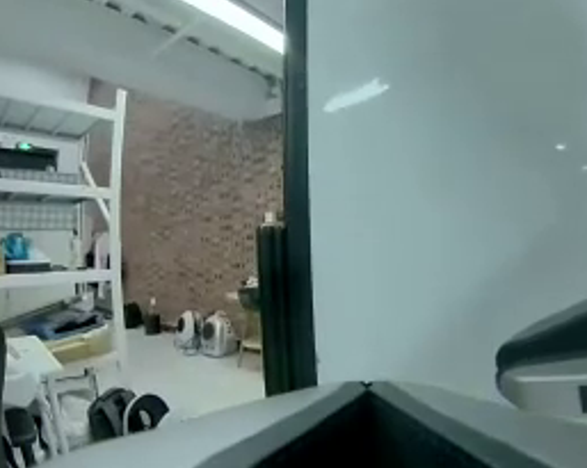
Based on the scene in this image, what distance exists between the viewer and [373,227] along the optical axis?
0.27 meters

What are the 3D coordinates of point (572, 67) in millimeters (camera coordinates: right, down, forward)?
(271, -165, 248)

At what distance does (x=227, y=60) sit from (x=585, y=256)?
10.545 ft

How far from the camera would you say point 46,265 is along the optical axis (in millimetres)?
1534

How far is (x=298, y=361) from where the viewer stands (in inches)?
10.42

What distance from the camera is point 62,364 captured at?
1474 millimetres

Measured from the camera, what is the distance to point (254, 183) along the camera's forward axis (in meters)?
3.46

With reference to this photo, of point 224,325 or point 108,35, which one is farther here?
point 224,325

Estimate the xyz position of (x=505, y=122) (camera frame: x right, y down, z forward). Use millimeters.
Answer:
(186, -99, 257)

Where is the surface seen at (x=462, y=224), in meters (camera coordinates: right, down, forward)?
(0.138, -0.006, 0.261)

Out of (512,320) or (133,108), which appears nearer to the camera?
(512,320)

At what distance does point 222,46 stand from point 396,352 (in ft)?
9.80

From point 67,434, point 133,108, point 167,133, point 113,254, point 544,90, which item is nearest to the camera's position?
point 544,90

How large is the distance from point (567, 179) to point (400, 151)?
16.2 cm

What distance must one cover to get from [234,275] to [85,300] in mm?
1786

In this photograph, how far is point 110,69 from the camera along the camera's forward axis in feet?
7.59

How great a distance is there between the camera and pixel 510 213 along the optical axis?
25.7cm

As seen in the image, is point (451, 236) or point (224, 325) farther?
point (224, 325)

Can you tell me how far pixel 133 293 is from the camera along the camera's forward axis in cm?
477.5

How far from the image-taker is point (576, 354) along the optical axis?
0.15m

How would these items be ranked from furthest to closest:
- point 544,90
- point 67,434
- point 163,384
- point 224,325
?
point 224,325, point 163,384, point 67,434, point 544,90

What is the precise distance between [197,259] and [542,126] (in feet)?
13.01

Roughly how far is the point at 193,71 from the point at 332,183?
2.90 meters
